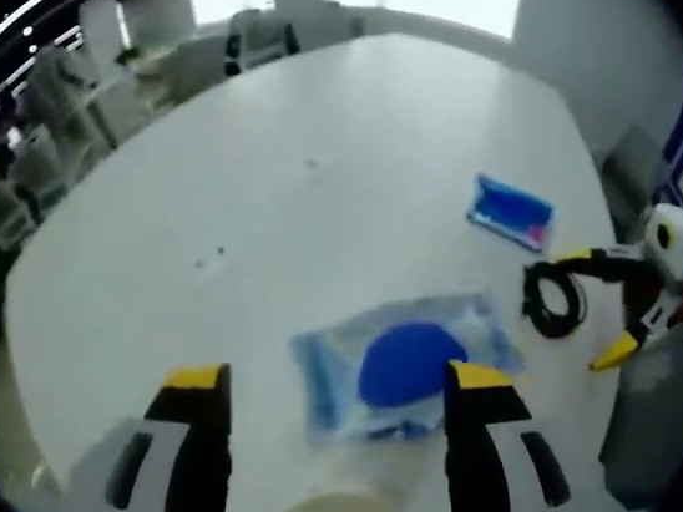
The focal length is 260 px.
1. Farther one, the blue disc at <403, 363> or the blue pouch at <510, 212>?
the blue pouch
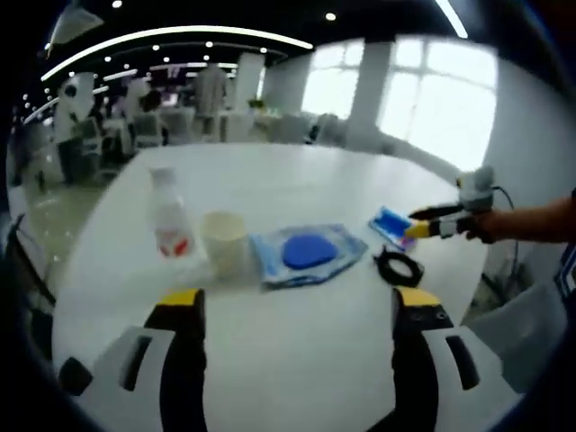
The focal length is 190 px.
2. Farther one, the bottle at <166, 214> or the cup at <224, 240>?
the cup
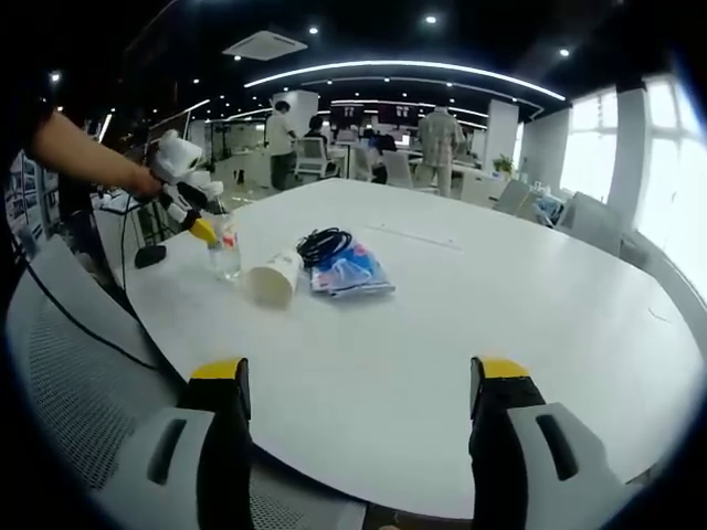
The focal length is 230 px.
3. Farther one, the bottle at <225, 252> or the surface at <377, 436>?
the bottle at <225, 252>
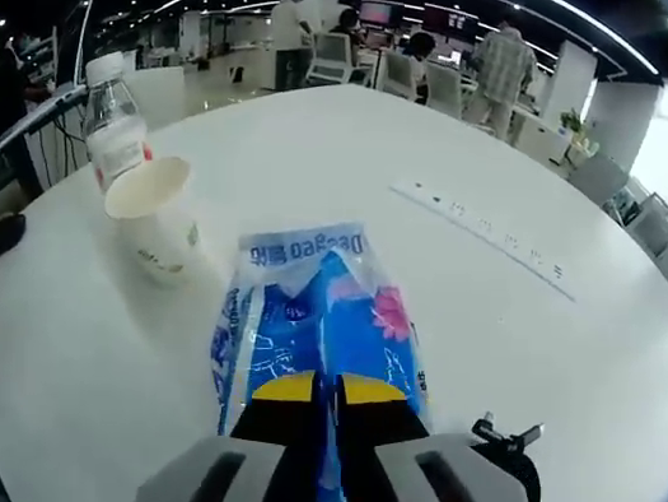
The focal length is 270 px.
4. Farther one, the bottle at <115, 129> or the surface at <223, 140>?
the surface at <223, 140>
